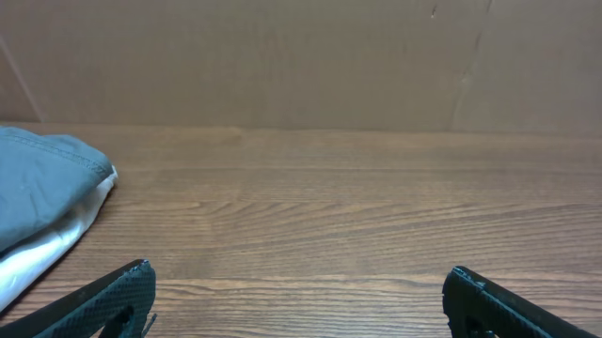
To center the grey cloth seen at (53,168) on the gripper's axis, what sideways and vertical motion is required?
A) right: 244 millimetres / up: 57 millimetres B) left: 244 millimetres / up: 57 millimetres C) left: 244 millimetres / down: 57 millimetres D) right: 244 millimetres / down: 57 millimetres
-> C
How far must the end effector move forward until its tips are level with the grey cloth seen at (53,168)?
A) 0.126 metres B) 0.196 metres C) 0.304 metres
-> B
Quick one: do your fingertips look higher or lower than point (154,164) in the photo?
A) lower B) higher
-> A
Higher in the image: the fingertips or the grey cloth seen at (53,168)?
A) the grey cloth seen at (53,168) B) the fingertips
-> A
